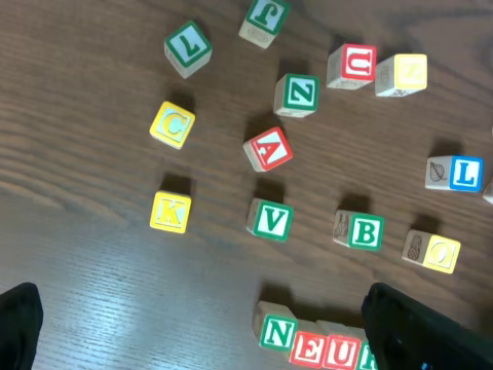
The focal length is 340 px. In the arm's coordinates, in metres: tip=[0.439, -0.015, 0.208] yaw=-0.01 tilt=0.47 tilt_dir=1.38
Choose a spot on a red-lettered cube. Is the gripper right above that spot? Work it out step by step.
Red-lettered cube: pixel (266, 148)
Where the gripper would land: (178, 226)
Gap right in the image ~ 0.073 m
Gap up in the image ~ 0.067 m
Image right, in the arm's axes = (cos(yaw), sin(yaw)) = (cos(-0.01), sin(-0.01)) = (1.000, -0.010)
Image up, in the arm's axes = (-sin(yaw), cos(yaw)) = (0.010, 1.000)
Move = gap right * image right + gap up * image up = 0.073 * (1.000, -0.010) + 0.067 * (0.010, 1.000) = (0.074, 0.066) m
Target = tip + move = (0.439, -0.015) + (0.074, 0.066) = (0.513, 0.051) m
Length of the move = sqrt(0.074**2 + 0.066**2) = 0.099 m
Lined up (within 0.02 m)? 0.099 >= 0.02, so no
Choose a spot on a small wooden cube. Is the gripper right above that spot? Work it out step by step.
Small wooden cube: pixel (401, 80)
Where the gripper would land: (178, 226)
Gap right in the image ~ 0.192 m
Gap up in the image ~ 0.128 m
Image right, in the arm's axes = (cos(yaw), sin(yaw)) = (cos(-0.01), sin(-0.01)) = (1.000, -0.010)
Image up, in the arm's axes = (-sin(yaw), cos(yaw)) = (0.010, 1.000)
Move = gap right * image right + gap up * image up = 0.192 * (1.000, -0.010) + 0.128 * (0.010, 1.000) = (0.193, 0.126) m
Target = tip + move = (0.439, -0.015) + (0.193, 0.126) = (0.632, 0.111) m
Length of the move = sqrt(0.193**2 + 0.126**2) = 0.230 m
Lined up (within 0.02 m)? 0.230 >= 0.02, so no
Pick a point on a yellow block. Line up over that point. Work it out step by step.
Yellow block: pixel (175, 119)
Where the gripper would land: (178, 226)
Gap right in the image ~ -0.004 m
Gap up in the image ~ 0.089 m
Image right, in the arm's axes = (cos(yaw), sin(yaw)) = (cos(-0.01), sin(-0.01)) = (1.000, -0.010)
Image up, in the arm's axes = (-sin(yaw), cos(yaw)) = (0.010, 1.000)
Move = gap right * image right + gap up * image up = -0.004 * (1.000, -0.010) + 0.089 * (0.010, 1.000) = (-0.003, 0.089) m
Target = tip + move = (0.439, -0.015) + (-0.003, 0.089) = (0.436, 0.074) m
Length of the move = sqrt((-0.003)**2 + 0.089**2) = 0.089 m
Lined up before the move (within 0.02 m)? 0.089 >= 0.02, so no
